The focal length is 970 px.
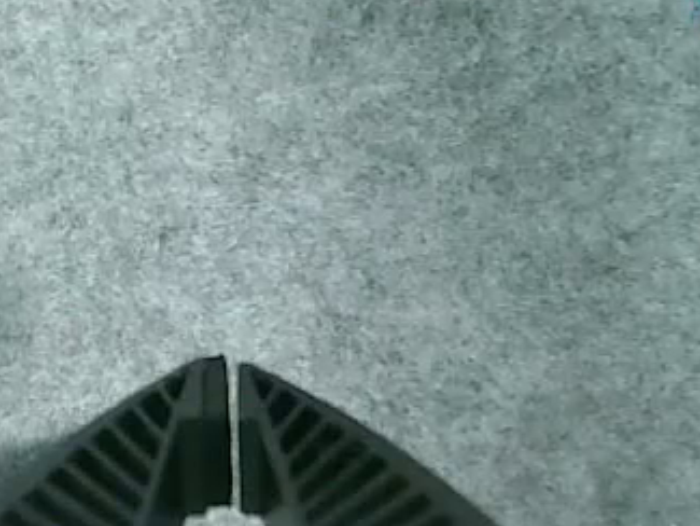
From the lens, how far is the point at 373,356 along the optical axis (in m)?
0.26

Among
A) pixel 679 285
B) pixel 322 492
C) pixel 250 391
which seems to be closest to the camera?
pixel 322 492

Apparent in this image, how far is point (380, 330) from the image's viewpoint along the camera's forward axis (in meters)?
0.26

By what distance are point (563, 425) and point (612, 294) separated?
0.04 metres

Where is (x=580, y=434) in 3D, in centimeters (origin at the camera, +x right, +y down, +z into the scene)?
(5.9, 4.4, 25.9)

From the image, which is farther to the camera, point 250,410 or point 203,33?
point 203,33

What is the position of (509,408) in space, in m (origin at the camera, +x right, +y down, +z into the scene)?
(0.041, 0.038, 0.260)

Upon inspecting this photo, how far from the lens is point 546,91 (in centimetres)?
25.6

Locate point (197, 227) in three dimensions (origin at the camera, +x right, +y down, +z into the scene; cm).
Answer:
(-4.2, -1.0, 26.2)

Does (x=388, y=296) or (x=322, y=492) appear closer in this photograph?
(x=322, y=492)

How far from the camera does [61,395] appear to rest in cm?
26.5

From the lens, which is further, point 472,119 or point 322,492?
point 472,119

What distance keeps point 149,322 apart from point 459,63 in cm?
10.9

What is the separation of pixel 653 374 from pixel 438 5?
111 mm

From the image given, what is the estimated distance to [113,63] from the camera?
10.29 inches

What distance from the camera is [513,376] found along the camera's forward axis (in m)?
0.26

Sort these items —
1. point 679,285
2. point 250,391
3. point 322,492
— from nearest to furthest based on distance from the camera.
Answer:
point 322,492, point 250,391, point 679,285

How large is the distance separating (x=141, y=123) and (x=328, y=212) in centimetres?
5.7

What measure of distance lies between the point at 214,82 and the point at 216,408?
0.15 m

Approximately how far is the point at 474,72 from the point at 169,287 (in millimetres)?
100

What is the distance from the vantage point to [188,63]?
26.0 centimetres

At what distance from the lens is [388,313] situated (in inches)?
10.25

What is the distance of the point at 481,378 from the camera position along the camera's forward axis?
0.26m
